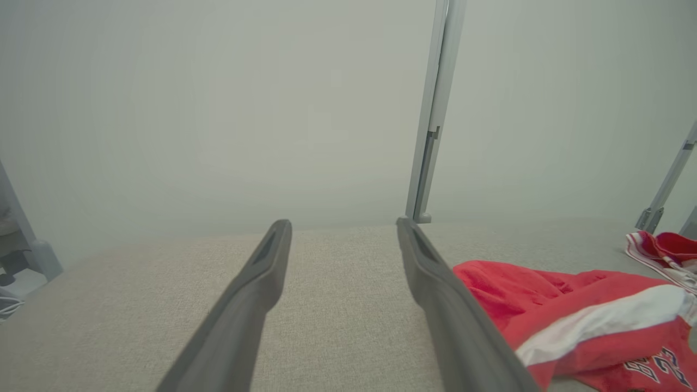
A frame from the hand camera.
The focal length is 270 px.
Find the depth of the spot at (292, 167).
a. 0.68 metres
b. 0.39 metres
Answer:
a
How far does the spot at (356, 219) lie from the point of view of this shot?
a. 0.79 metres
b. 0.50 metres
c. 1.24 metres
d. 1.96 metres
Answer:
a
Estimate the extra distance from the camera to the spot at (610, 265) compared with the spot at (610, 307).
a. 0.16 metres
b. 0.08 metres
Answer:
a
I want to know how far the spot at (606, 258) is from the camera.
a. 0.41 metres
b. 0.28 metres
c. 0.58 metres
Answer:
a
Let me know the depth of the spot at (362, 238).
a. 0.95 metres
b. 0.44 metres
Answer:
b
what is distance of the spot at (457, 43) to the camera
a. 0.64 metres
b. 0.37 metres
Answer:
a
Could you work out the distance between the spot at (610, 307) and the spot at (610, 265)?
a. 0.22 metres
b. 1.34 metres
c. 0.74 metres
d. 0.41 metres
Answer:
a
